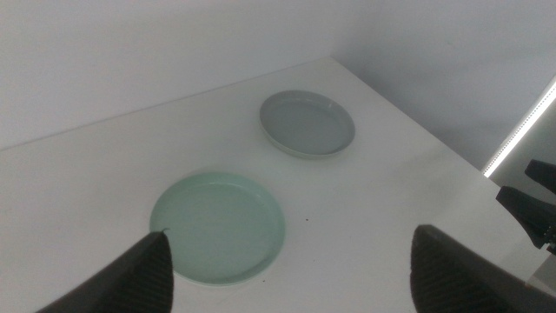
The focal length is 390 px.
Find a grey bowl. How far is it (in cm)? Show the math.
Position in the image: (307, 123)
Edges: (260, 109), (352, 140)
Size in the image = √((352 − 260)² + (140 − 109)²) = 97 px
Real size ≈ 17.9 cm
Distance = focal length × real size / size in the image = 390 × 17.9 / 97 = 72.0 cm
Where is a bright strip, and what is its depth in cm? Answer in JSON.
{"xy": [521, 130], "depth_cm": 76.1}
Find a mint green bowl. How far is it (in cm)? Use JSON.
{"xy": [217, 227], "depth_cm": 55.9}
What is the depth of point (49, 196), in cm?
55.6
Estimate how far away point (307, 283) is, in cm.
52.5
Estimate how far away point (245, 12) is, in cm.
70.1
